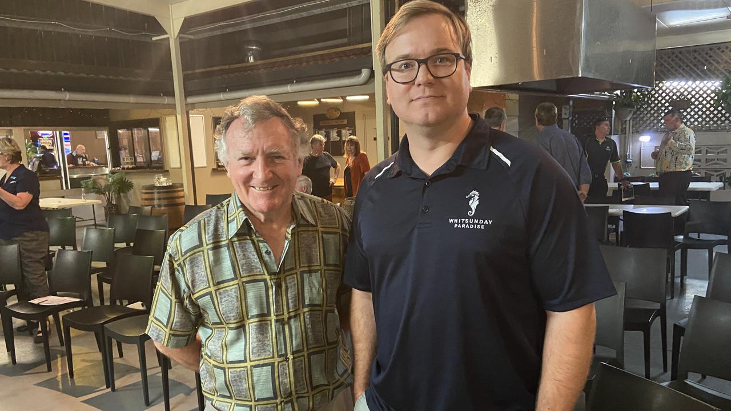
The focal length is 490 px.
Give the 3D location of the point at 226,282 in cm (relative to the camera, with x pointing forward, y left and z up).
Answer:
(137, 39, -21)

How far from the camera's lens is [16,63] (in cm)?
684

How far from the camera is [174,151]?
11.0 metres

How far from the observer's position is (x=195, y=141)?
10.8m

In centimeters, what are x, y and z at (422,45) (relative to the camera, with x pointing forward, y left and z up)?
(115, -13, 37)

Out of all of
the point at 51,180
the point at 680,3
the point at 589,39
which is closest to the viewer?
the point at 589,39

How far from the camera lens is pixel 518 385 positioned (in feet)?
3.88

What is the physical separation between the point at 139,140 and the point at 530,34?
1110 cm

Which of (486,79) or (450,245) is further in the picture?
(486,79)

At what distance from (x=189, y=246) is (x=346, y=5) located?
6022 millimetres

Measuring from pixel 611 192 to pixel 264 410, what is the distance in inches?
288

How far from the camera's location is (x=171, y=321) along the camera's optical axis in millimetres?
1415

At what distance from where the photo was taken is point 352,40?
296 inches

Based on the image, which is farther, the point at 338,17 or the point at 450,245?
the point at 338,17

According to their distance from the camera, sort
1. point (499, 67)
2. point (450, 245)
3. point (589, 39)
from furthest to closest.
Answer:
1. point (499, 67)
2. point (589, 39)
3. point (450, 245)

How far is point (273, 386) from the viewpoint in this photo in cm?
137

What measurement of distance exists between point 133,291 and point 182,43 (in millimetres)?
7122

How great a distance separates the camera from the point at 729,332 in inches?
82.0

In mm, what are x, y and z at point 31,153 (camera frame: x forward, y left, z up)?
(10461, 7116, 1102)

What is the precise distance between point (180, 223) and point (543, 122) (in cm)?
587

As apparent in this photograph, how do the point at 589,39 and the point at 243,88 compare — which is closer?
the point at 589,39

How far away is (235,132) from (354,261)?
50cm

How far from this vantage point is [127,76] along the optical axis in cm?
830
